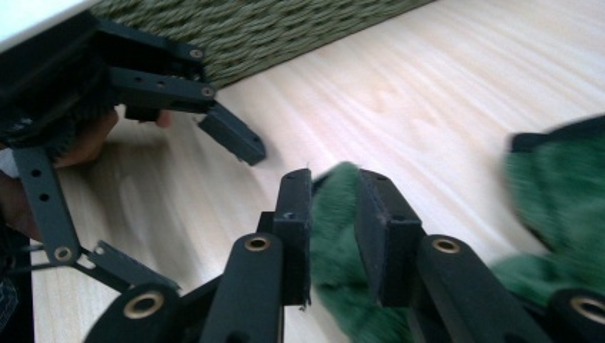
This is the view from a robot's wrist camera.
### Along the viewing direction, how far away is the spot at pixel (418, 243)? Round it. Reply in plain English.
Looks like 7 centimetres.

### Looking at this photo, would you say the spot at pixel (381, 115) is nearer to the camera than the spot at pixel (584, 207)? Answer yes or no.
no

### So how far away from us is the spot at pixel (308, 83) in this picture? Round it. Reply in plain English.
24 centimetres or so.

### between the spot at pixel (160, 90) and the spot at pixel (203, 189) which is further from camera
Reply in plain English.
The spot at pixel (203, 189) is further.

